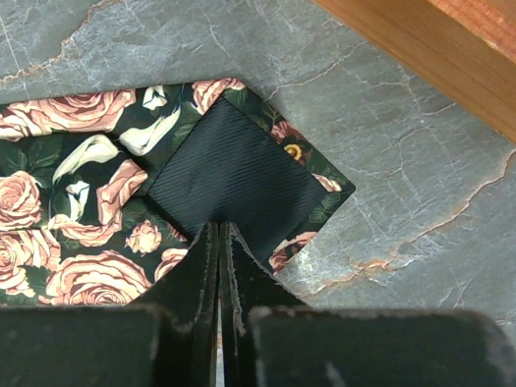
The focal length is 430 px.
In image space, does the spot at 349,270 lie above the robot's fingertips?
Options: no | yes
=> no
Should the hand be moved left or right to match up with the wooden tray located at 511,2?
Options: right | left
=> right
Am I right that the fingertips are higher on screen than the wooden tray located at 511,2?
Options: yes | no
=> no
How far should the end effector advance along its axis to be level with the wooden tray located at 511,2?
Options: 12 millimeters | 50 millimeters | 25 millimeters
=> 50 millimeters
